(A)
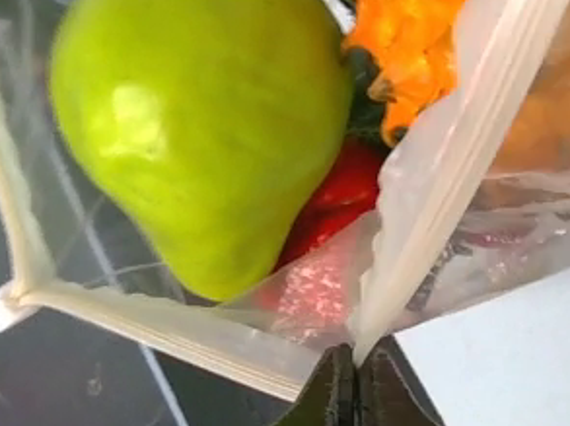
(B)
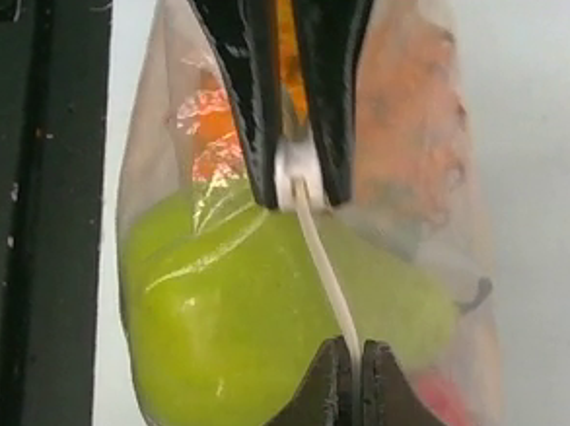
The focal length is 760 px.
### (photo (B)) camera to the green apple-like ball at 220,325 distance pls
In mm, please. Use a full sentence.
The z-distance from the camera to the green apple-like ball at 220,325 is 182 mm.

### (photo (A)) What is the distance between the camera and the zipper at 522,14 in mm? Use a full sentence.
Along the camera's viewing axis, the zipper at 522,14 is 98 mm out.

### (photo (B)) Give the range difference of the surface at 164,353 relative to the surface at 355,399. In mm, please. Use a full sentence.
Seen from the camera, the surface at 164,353 lies further off than the surface at 355,399 by about 73 mm.

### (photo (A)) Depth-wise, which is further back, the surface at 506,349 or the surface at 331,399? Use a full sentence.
Checking the surface at 506,349 against the surface at 331,399, the farther from the camera turns out to be the surface at 506,349.

